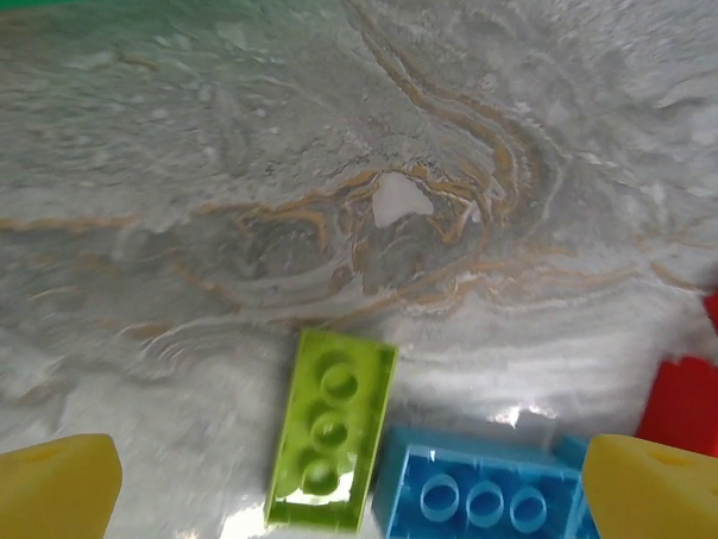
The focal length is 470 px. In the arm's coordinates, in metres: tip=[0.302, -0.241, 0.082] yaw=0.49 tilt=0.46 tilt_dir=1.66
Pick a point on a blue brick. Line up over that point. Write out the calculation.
Blue brick: at (458, 494)
Where the gripper would land: (316, 390)
Offset right in the picture ≈ 0.044 m
Offset up in the picture ≈ -0.032 m
Picture right, in the arm's axes = (cos(yaw), sin(yaw)) = (cos(0.49), sin(0.49)) = (0.882, 0.471)
Picture up, in the arm's axes = (-sin(yaw), cos(yaw)) = (-0.471, 0.882)
Move = offset right · picture right + offset up · picture up = 0.044 · (0.882, 0.471) + (-0.032) · (-0.471, 0.882) = (0.054, -0.007) m
Target = tip + move = (0.302, -0.241) + (0.054, -0.007) = (0.356, -0.248) m
Length of the move = √(0.054² + (-0.007)²) = 0.054 m
Lined up before moving (within 0.02 m)? 0.054 ≥ 0.02, so no
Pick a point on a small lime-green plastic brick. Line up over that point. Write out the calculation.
Small lime-green plastic brick: at (344, 374)
Where the gripper would land: (316, 390)
Offset right in the picture ≈ 0.009 m
Offset up in the picture ≈ 0.006 m
Picture right, in the arm's axes = (cos(yaw), sin(yaw)) = (cos(0.49), sin(0.49)) = (0.882, 0.471)
Picture up, in the arm's axes = (-sin(yaw), cos(yaw)) = (-0.471, 0.882)
Move = offset right · picture right + offset up · picture up = 0.009 · (0.882, 0.471) + 0.006 · (-0.471, 0.882) = (0.005, 0.010) m
Target = tip + move = (0.302, -0.241) + (0.005, 0.010) = (0.307, -0.231) m
Length of the move = √(0.005² + 0.010²) = 0.011 m
Lined up before moving (within 0.02 m)? 0.011 < 0.02, so yes
